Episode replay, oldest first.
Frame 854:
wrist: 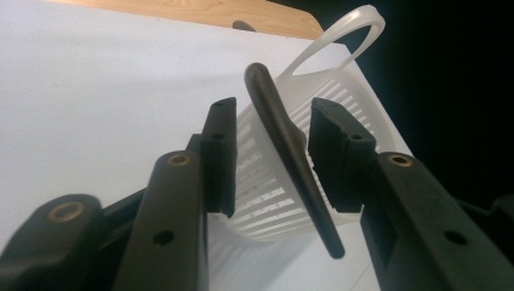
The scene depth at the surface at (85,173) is 152 mm.
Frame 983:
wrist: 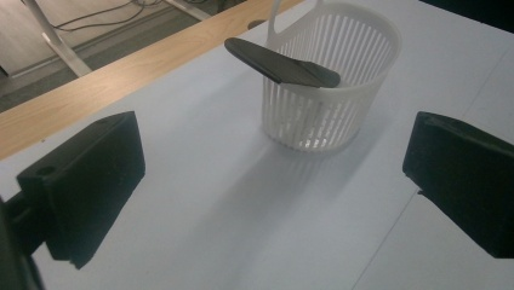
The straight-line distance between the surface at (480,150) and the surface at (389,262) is 175 mm.
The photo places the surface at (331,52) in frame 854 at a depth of 453 mm.
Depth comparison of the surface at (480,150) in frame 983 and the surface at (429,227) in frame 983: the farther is the surface at (429,227) in frame 983.
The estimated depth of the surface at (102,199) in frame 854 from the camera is 151 mm.
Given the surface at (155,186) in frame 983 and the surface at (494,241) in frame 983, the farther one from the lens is the surface at (155,186) in frame 983.
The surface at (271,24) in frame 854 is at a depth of 416 mm.
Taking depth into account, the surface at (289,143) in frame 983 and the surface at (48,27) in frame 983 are 1768 mm apart.
